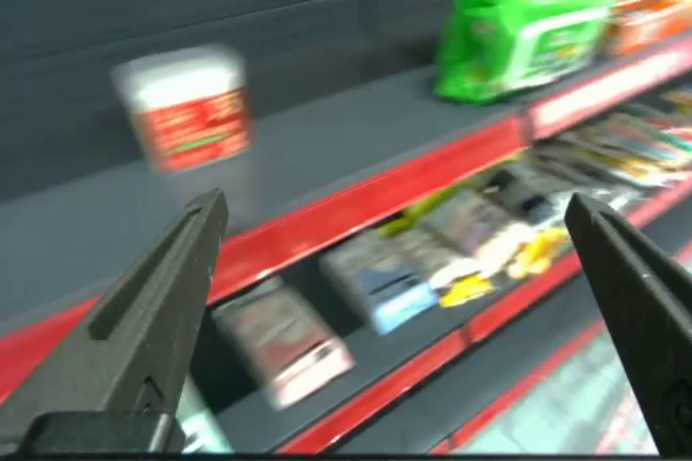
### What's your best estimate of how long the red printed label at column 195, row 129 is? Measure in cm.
8.7 centimeters

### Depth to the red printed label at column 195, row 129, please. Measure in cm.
38.2 centimeters

